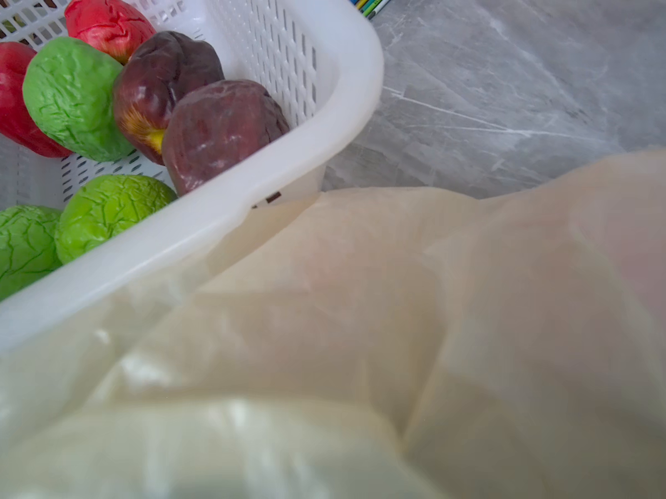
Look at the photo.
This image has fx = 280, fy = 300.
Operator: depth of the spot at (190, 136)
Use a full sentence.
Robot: By my estimate, the spot at (190, 136) is 0.132 metres from the camera.
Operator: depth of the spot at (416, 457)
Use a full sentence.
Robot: By my estimate, the spot at (416, 457) is 0.070 metres from the camera.
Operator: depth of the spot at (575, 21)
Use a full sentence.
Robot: By my estimate, the spot at (575, 21) is 0.226 metres from the camera.
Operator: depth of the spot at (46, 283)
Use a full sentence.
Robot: By my estimate, the spot at (46, 283) is 0.072 metres from the camera.
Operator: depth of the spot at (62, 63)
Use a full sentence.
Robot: By my estimate, the spot at (62, 63) is 0.169 metres from the camera.
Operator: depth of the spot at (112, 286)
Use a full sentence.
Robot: By my estimate, the spot at (112, 286) is 0.072 metres from the camera.
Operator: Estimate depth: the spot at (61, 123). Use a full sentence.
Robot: The spot at (61, 123) lies at roughly 0.172 metres from the camera.
